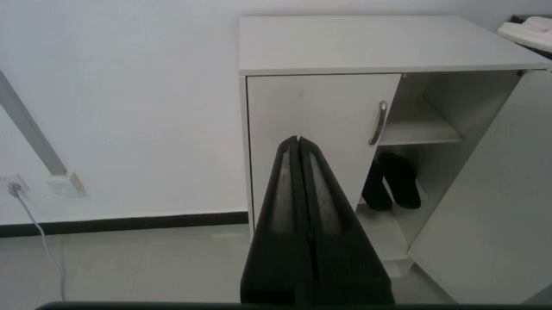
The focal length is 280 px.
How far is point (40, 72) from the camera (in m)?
0.695
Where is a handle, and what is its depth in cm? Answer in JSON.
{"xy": [373, 140], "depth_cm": 54.0}
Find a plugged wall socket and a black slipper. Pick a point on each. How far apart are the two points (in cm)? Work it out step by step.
Plugged wall socket: pixel (65, 185), depth ≈ 91.2 cm
Black slipper: pixel (399, 172), depth ≈ 87.3 cm
Gap across the image ≈ 106.4 cm
Depth gap = 91.2 − 87.3 = 3.9 cm
Total distance = √(gap across the image² + depth gap²) = √(106.4² + 3.9²) = 106.5 cm
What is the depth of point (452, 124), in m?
0.720
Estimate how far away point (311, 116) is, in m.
0.486
